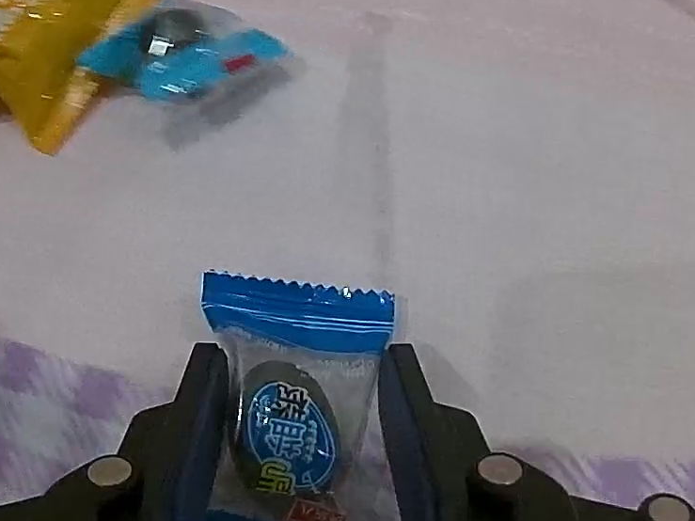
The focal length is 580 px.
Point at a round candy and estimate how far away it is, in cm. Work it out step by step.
Position in the image: (286, 437)
Edge pixels: (239, 425), (336, 428)
Span in the image = sqrt((336 - 239)^2 + (428 - 425)^2) = 97 px
True span ≈ 1.8 cm
Distance from the camera = focal length * true span / span in the image = 580 * 1.8 / 97 = 10.8 cm
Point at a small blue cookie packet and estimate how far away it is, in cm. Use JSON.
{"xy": [302, 348], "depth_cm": 11.1}
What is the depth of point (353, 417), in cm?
10.5
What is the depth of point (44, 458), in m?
0.105
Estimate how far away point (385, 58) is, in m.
0.145
